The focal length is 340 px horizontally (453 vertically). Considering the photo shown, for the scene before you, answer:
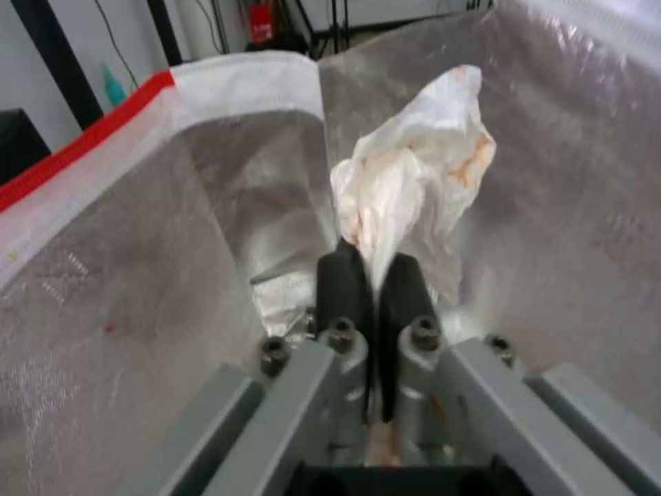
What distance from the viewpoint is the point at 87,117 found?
2.562 feet

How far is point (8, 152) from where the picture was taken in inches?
23.31

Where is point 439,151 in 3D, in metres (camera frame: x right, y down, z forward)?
(0.041, -0.028, 0.128)

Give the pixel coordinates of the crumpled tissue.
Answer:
[412, 187]

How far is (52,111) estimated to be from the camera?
78.4 cm

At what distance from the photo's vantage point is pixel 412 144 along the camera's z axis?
0.420 ft

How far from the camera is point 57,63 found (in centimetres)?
70.1

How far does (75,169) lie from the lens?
183 millimetres

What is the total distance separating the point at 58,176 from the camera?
0.18m

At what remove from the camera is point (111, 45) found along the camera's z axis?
0.93 m
